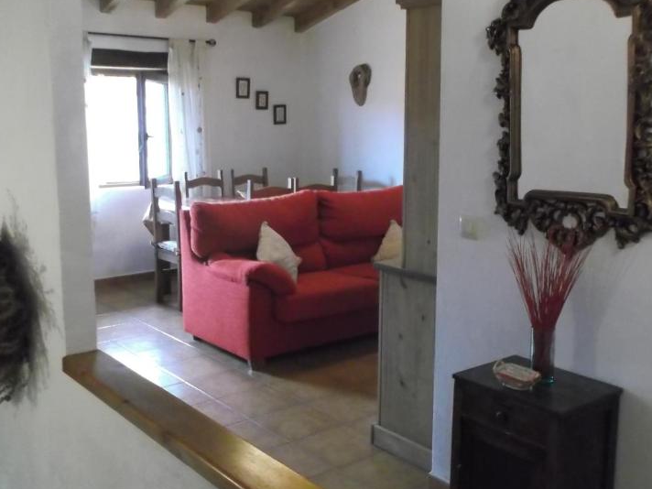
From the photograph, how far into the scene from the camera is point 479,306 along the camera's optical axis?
262cm

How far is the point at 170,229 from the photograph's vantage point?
6.39 meters

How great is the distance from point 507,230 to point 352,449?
1442 millimetres

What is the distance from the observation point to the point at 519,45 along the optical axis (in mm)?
2358

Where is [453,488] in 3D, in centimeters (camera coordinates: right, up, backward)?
(43, -82, -240)

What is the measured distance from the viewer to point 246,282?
438cm

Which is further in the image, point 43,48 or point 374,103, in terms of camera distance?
point 374,103

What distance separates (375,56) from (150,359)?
371cm

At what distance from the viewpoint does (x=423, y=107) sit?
298 cm

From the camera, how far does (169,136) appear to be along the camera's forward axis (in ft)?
22.9

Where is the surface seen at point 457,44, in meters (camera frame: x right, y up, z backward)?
(0.48, 0.74, -2.59)

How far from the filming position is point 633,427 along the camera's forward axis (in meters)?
2.19

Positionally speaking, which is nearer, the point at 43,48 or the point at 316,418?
the point at 43,48

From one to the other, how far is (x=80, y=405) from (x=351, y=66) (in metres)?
5.75

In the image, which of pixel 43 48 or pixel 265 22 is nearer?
pixel 43 48

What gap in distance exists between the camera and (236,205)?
4907 millimetres

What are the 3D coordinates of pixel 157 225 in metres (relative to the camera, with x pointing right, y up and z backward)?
(-1.41, 0.16, -6.13)

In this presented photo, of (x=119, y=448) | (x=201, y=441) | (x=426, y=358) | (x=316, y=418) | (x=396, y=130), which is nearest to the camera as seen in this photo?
(x=201, y=441)

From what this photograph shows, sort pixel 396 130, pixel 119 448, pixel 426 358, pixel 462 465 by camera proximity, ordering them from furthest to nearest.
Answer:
pixel 396 130 > pixel 426 358 > pixel 462 465 > pixel 119 448

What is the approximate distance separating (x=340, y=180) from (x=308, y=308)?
3.03 metres

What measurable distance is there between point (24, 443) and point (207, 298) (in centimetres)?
247

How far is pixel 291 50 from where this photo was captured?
25.3ft

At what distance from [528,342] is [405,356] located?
2.80 ft
